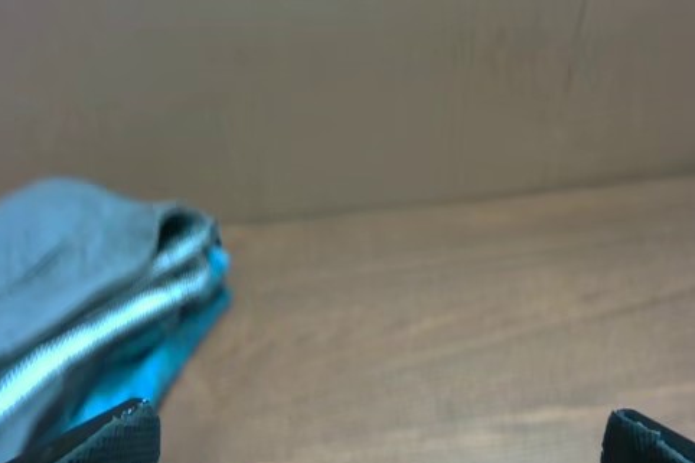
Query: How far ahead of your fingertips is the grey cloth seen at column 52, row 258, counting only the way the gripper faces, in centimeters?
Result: 25.2 cm
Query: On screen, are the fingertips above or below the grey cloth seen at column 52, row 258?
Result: below
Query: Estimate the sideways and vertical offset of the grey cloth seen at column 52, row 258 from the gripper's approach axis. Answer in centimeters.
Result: left: 25.7 cm / down: 8.5 cm
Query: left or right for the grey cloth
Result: left
